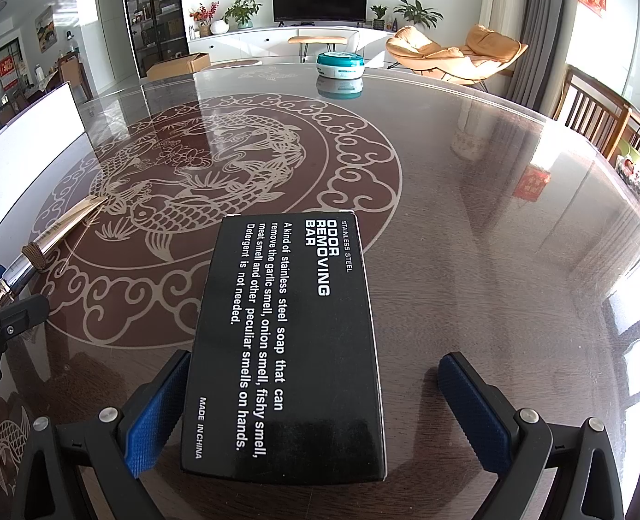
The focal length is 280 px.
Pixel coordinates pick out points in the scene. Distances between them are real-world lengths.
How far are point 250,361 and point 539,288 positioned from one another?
175 millimetres

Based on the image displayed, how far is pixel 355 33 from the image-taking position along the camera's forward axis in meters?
2.091

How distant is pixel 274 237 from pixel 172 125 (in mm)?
285

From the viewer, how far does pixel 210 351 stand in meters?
0.083

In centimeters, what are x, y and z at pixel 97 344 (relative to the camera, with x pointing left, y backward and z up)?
(12.4, -11.7, -4.7)

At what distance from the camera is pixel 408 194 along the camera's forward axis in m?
0.193

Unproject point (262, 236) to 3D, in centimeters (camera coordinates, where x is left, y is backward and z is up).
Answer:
(2.4, -11.4, 1.0)

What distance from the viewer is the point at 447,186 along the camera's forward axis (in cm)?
20.4

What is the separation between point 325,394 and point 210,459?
4.0 centimetres

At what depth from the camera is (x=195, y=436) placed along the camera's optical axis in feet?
0.212

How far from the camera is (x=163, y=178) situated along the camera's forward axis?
0.209 m

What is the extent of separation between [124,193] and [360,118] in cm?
24.7

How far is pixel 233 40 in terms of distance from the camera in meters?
2.106

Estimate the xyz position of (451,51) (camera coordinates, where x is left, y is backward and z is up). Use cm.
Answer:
(-92.5, -143.5, 147.8)

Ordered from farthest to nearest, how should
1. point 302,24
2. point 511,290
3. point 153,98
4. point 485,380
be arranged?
point 302,24, point 153,98, point 511,290, point 485,380

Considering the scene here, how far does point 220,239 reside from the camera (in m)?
0.114

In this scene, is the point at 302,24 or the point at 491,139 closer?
the point at 491,139

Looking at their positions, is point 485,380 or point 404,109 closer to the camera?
point 485,380

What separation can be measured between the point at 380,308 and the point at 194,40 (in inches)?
131.29

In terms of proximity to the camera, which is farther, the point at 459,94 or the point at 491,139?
the point at 459,94

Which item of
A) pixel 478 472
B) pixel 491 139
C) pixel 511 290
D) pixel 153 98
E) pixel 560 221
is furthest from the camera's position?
pixel 153 98

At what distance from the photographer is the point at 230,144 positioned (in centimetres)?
24.0

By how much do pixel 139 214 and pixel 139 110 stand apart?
31.8 cm
